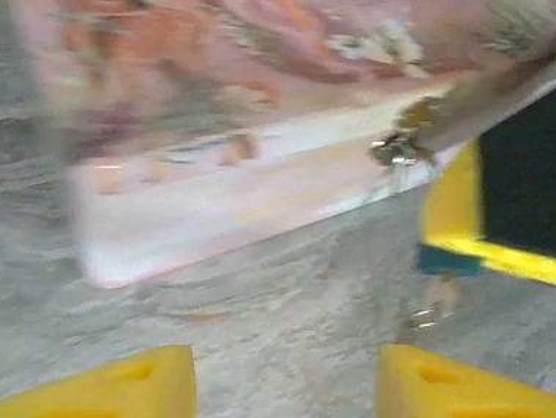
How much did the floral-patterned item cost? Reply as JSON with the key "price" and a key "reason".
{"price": null, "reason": "The photo can't show what the item cost."}
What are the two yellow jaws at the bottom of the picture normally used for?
Gripping and holding objects
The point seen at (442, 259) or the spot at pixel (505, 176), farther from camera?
The point seen at (442, 259)
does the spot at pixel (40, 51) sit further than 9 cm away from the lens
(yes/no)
Yes
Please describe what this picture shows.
A blurry close-up shows a pinkish floral-patterned item with a small metal fitting on its edge, next to a black and yellow object on a grey streaked surface, with two yellow gripper jaws at the bottom.
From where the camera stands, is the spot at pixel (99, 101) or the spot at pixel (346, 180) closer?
The spot at pixel (99, 101)
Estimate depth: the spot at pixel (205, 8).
19.3 cm
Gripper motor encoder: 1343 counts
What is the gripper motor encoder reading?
1343 counts
